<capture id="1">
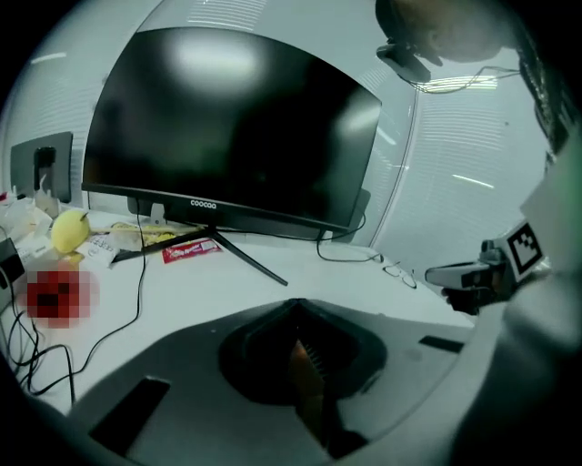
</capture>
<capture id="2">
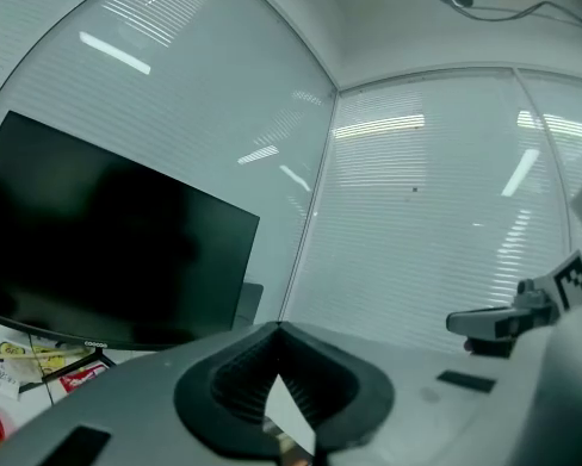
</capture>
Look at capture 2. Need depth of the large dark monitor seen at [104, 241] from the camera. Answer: ~21.2 cm.
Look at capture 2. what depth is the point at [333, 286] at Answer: ~77.4 cm.
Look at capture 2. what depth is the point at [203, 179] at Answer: ~50.6 cm.
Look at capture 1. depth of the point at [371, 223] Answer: ~64.3 cm.
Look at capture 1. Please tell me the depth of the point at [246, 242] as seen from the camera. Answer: ~34.8 cm.
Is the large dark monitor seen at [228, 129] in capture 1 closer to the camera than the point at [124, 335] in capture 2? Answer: Yes.
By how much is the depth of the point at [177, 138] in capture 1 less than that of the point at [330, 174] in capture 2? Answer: 80.9 cm.
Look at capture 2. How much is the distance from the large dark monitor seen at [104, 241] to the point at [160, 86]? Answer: ~46.6 cm.
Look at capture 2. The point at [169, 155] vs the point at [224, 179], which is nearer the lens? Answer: The point at [169, 155].
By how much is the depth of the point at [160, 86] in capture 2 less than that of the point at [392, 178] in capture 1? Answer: 22.3 cm.
